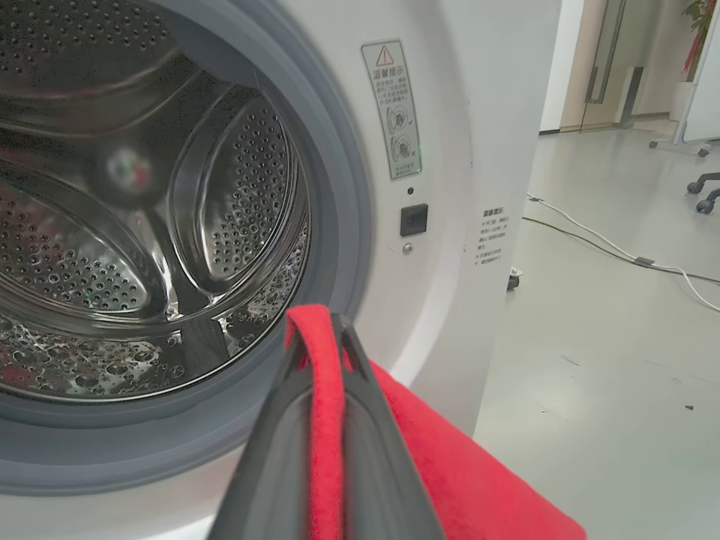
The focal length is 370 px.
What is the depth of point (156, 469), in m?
0.255
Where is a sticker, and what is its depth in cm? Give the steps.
Pixel: (395, 108)
Edge pixels: (380, 42), (411, 175)
Span in the image = √((411 - 380)² + (175 - 42)²) = 137 px
Real span ≈ 7.2 cm
Distance = focal length × real span / span in the image = 370 × 7.2 / 137 = 19.4 cm
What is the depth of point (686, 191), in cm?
167.2
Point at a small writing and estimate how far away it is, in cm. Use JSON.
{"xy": [493, 237], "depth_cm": 26.5}
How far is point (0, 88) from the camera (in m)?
0.363
